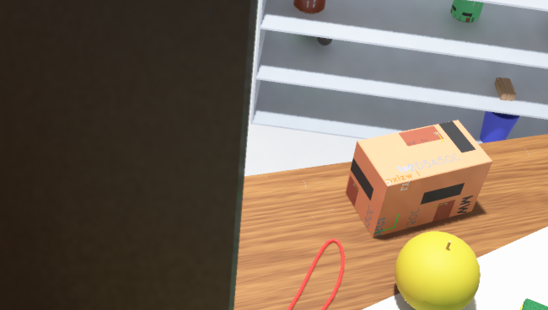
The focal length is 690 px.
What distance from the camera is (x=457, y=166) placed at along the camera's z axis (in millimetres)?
671

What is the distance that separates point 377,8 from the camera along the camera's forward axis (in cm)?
164.1

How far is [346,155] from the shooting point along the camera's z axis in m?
1.68

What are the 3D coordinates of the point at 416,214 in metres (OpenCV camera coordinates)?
(0.146, 0.061, 0.696)

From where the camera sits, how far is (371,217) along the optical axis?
689 millimetres

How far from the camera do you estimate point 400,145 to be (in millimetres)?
686

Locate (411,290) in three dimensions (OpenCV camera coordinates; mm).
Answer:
(121, 119, 600)

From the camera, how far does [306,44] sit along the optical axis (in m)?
1.75

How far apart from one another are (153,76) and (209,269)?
107mm

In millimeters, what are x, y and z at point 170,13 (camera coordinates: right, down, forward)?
(-35, -48, 233)

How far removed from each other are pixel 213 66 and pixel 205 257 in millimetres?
108

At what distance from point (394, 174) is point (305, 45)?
113.7 centimetres

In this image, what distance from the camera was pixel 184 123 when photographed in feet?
0.87

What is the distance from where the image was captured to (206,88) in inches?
9.83

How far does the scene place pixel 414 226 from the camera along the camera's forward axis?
0.71 meters
